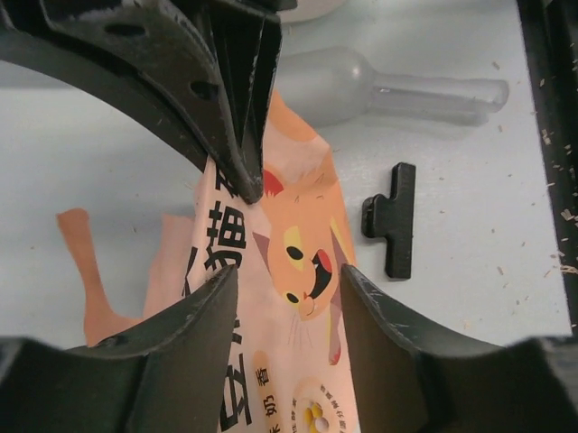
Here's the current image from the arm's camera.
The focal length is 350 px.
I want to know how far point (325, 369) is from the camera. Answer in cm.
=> Approx. 19.9 cm.
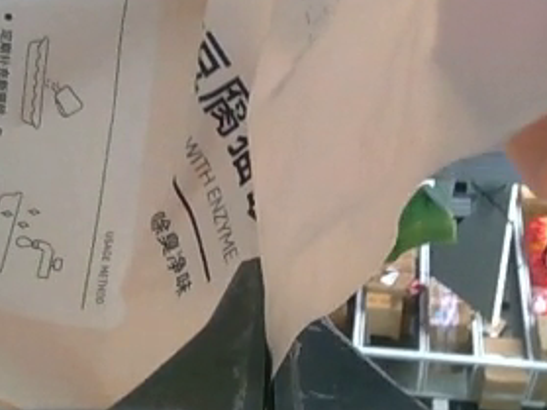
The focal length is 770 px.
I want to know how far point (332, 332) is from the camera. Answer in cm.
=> Approx. 10.2 cm.
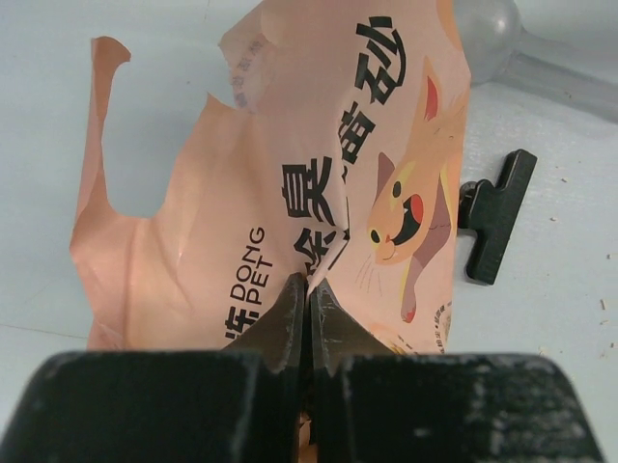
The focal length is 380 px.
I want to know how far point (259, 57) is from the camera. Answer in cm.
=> Approx. 13.5 cm.
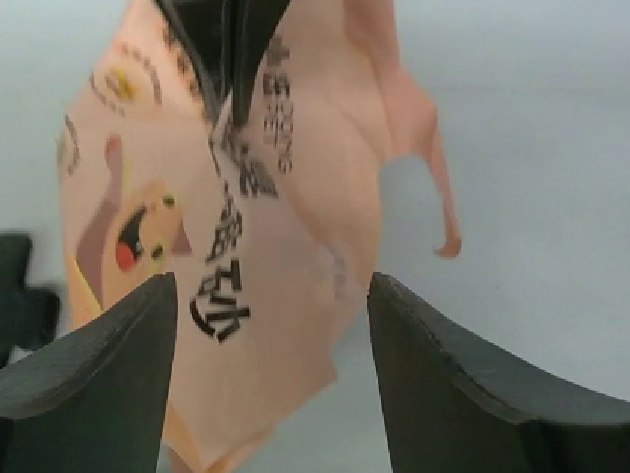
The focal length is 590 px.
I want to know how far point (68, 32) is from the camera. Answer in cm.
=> Approx. 39.3 cm.
